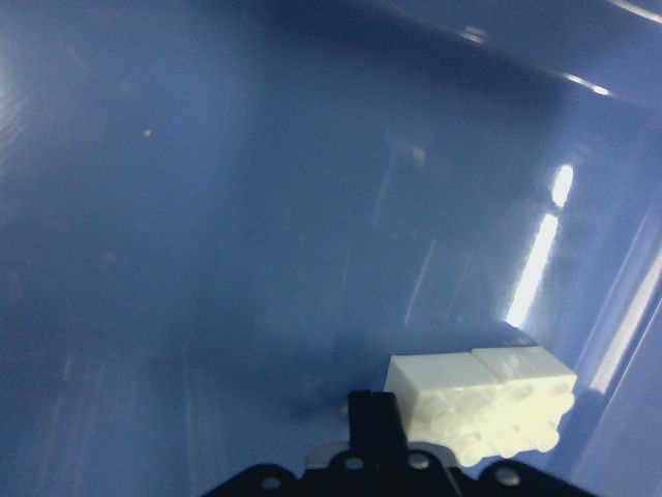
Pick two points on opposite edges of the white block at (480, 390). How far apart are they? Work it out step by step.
Real span ≈ 3.5 cm
Edges: (477, 349), (486, 456)
Apparent span = sqrt((486 - 477)^2 + (456 - 349)^2) = 107 px
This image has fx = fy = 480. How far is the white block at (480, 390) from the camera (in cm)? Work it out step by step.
Depth = focal length * real span / apparent span = 480 * 3.5 / 107 = 15.7 cm
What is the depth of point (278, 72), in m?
0.12
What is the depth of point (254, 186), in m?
0.12
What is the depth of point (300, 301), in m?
0.14
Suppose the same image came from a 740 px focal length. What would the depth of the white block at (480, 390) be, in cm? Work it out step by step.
Depth = focal length * real span / apparent span = 740 * 3.5 / 107 = 24.2 cm
